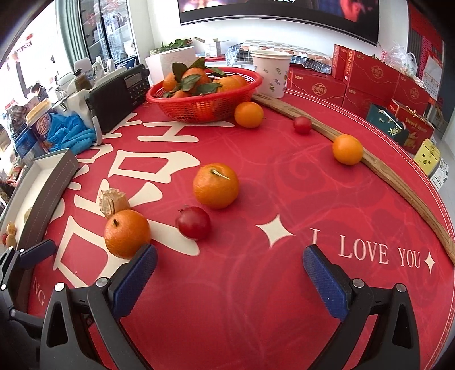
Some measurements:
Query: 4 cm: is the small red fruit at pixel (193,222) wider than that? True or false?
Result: False.
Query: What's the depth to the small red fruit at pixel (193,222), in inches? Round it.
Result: ~4 in.
